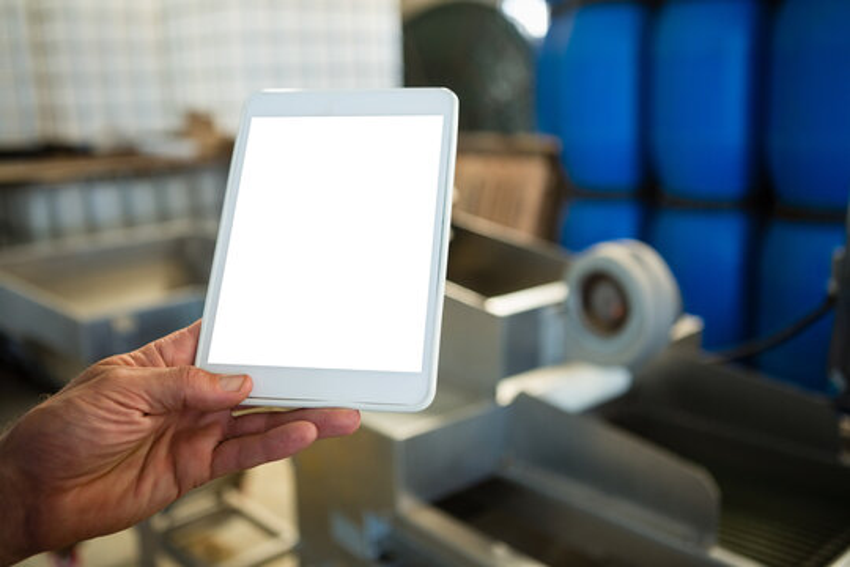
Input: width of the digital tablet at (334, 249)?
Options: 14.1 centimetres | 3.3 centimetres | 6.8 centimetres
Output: 14.1 centimetres
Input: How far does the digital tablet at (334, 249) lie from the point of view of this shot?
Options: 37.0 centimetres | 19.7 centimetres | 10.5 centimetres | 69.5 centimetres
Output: 69.5 centimetres
